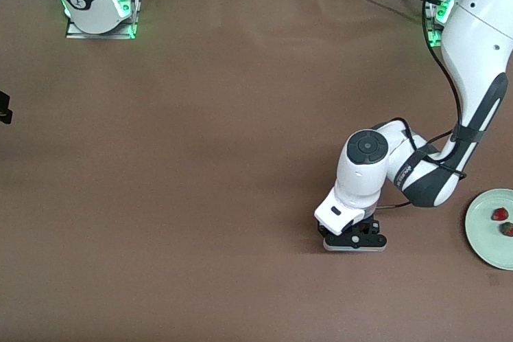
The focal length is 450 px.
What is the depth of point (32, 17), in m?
1.276
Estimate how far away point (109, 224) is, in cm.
108.2
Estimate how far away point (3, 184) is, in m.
1.118
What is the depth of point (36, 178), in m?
1.125
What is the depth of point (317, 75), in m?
1.210
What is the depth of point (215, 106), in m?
1.185
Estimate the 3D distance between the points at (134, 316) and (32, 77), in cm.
71.4
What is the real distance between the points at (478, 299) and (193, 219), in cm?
69.2
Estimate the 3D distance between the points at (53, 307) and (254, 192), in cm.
53.2
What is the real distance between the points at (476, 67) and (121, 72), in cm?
91.7
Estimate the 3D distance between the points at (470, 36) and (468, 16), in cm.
3.0
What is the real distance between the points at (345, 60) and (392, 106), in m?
0.186
